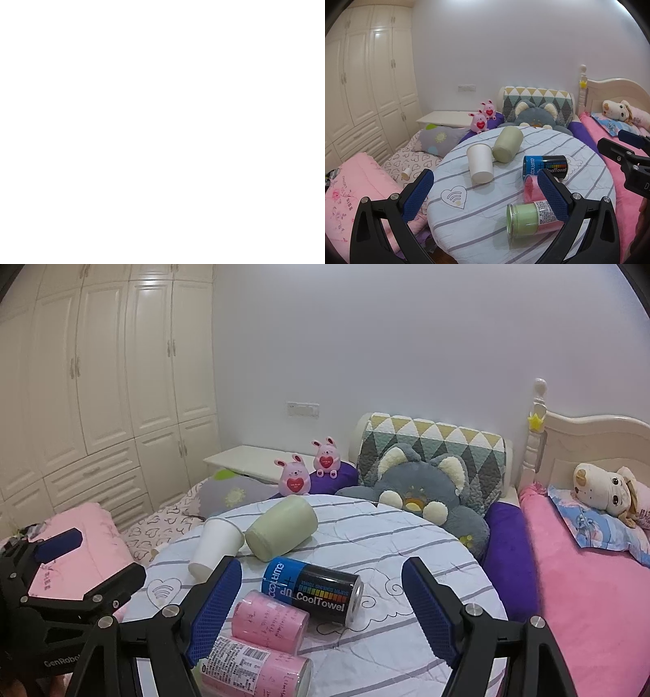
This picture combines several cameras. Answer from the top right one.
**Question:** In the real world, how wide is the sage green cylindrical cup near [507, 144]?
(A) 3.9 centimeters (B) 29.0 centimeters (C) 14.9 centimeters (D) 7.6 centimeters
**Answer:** (D)

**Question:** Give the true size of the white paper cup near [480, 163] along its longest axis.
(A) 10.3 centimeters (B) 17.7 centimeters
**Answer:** (A)

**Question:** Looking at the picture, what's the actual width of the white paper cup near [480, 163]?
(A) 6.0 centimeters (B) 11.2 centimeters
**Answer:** (A)

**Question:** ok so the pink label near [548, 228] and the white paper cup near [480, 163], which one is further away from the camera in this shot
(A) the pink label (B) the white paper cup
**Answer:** (B)

